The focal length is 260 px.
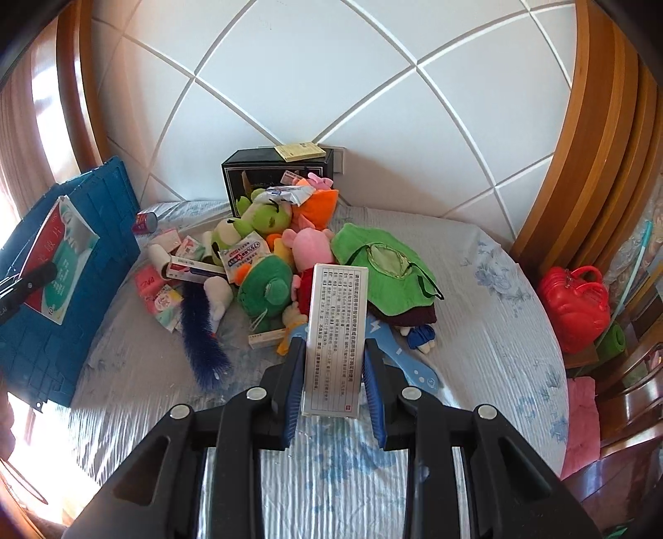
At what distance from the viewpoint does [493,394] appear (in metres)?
0.374

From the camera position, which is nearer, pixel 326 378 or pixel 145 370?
pixel 326 378

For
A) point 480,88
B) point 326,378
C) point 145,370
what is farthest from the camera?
point 480,88

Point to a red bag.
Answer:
(574, 305)

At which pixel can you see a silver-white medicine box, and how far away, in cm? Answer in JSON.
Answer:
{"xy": [336, 336], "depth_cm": 11.3}

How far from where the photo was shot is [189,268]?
458 millimetres

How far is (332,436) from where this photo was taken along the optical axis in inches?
13.65

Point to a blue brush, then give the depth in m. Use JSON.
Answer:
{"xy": [203, 344], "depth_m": 0.359}

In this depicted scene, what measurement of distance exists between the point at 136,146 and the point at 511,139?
1.262 m

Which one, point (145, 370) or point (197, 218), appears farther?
point (197, 218)

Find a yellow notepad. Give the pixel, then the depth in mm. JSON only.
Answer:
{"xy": [301, 151], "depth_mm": 574}

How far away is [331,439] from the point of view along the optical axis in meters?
0.343

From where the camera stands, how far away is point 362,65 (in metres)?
0.456

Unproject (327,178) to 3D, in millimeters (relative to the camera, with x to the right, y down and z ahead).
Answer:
(-9, -231, 547)

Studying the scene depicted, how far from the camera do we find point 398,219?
0.723 m

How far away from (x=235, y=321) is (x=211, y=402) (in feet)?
0.566

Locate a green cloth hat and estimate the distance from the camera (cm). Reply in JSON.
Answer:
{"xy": [385, 265], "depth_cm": 47.4}

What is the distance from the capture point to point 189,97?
1.730 feet

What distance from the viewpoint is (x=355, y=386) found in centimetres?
10.8

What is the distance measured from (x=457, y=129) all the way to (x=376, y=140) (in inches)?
9.11

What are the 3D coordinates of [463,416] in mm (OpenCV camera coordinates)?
(43, 44, 66)

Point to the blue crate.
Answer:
(104,232)

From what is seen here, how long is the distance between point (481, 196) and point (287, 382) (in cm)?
82.2
